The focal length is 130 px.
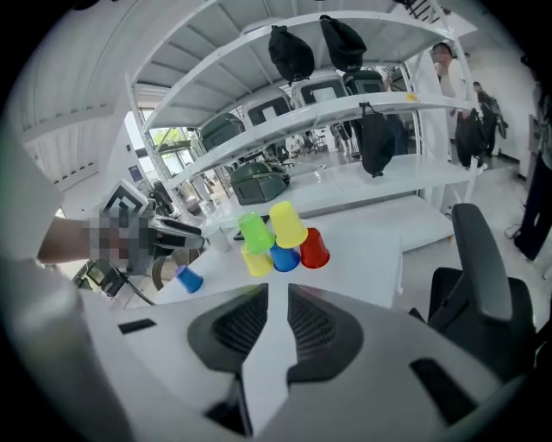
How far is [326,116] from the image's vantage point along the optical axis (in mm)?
418

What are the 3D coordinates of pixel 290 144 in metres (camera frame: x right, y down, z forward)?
(0.380, -2.662, 4.172)

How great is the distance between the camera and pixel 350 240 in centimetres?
30.8

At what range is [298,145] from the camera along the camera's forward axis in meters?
4.254

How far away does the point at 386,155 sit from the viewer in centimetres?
38.4

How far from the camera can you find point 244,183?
2.503 feet

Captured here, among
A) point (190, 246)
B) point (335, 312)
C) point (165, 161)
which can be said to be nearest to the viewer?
point (335, 312)

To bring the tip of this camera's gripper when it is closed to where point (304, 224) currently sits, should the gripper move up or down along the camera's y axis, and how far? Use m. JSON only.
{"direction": "up", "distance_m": 0.042}

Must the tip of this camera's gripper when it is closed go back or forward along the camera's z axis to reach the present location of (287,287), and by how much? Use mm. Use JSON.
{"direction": "forward", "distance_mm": 165}

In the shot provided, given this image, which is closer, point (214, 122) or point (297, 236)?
point (297, 236)

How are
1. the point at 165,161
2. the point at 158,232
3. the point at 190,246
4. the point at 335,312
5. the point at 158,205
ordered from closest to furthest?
1. the point at 335,312
2. the point at 158,232
3. the point at 190,246
4. the point at 158,205
5. the point at 165,161

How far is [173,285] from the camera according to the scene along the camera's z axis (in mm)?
403

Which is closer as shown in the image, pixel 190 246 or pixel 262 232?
pixel 190 246

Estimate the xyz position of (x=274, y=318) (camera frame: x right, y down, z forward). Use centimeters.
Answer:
(-0.9, 19.0, 21.8)

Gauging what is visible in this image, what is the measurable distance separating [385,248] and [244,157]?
4.076ft

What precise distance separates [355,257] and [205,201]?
4429 mm

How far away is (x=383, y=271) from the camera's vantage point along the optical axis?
20.7 centimetres

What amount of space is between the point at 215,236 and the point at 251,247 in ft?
0.757

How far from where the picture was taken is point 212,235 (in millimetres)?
434

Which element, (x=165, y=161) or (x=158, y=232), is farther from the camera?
(x=165, y=161)

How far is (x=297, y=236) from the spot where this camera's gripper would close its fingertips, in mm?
159

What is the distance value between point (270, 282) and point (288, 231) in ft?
0.462

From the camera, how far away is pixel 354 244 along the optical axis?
29.2 cm

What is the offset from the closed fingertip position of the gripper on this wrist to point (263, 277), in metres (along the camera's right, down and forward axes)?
(-0.034, 0.093, 0.212)

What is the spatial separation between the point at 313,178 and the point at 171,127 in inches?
46.01

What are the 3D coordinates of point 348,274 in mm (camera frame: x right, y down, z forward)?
(143, 110, 239)

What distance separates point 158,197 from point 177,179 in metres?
3.602
